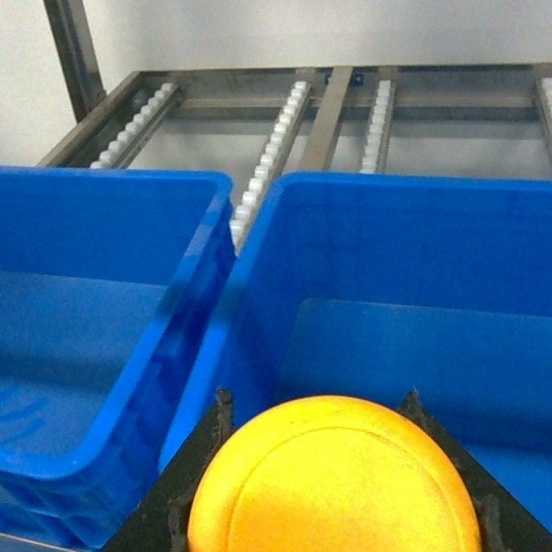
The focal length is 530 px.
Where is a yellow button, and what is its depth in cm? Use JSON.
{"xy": [329, 501], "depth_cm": 6.6}
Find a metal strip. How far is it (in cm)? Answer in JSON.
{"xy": [320, 145], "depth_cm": 82.2}
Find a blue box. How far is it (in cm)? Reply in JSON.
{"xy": [517, 300], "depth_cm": 52.9}
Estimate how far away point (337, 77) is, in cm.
97.8
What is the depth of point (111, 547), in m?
0.062
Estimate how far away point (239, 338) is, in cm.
38.9
